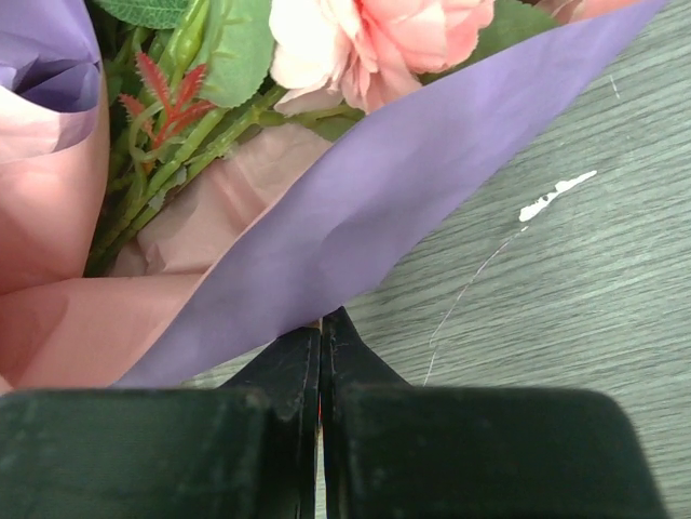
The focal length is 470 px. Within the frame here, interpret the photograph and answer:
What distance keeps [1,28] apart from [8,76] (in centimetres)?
1.1

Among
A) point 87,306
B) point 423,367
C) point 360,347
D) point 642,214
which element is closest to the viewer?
point 360,347

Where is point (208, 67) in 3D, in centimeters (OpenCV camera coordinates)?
(-3.5, -4.9, 11.8)

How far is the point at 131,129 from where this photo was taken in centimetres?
12.7

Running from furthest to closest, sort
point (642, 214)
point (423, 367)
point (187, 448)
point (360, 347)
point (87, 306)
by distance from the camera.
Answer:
point (423, 367), point (642, 214), point (87, 306), point (360, 347), point (187, 448)

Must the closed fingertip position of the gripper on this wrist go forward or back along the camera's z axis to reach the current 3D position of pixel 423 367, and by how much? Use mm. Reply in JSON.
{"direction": "forward", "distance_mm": 24}

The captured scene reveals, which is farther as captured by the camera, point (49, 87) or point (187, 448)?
point (49, 87)

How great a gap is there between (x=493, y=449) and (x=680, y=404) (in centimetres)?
16.2

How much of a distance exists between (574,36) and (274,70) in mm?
66

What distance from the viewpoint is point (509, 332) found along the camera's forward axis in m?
0.164

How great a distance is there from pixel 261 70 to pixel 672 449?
17.5 cm

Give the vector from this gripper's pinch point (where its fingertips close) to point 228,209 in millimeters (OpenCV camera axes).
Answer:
(-34, -35, 16)

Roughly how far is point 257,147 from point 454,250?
0.078 metres

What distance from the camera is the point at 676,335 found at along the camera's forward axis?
0.500 feet

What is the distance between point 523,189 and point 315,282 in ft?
0.285

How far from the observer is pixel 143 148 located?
132 millimetres

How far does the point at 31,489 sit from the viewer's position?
3.0 cm

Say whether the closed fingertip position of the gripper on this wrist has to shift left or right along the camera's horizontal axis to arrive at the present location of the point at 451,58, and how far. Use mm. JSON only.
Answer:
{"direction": "right", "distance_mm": 29}

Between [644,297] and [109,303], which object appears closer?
[109,303]

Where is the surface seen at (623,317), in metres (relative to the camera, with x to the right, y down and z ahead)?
(0.091, 0.019, 0.155)

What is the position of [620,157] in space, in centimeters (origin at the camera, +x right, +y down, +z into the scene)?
(8.6, -3.2, 14.8)

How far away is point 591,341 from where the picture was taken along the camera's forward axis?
6.24 inches

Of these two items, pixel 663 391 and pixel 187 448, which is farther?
pixel 663 391

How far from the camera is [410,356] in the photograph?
0.174 metres

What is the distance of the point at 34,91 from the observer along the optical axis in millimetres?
120

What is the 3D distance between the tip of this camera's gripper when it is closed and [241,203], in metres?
0.051

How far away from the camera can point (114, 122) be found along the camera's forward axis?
0.422ft
